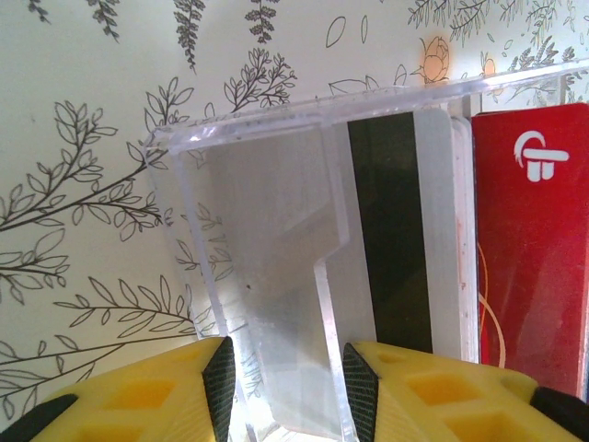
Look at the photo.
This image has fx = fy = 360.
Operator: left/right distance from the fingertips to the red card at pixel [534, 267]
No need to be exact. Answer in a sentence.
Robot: The side-to-side move that centers the gripper on the red card at pixel [534, 267] is 5 centimeters to the right.
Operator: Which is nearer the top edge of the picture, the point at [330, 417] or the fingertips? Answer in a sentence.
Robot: The fingertips are closer to the top edge than the point at [330, 417].
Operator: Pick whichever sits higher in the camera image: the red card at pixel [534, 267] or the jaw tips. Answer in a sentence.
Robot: In the camera image, the red card at pixel [534, 267] appears higher than the jaw tips.
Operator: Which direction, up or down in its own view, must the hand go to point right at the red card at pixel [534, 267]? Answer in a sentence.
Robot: In the wrist camera image, pointing straight at the red card at pixel [534, 267] requires the gripper to move up.
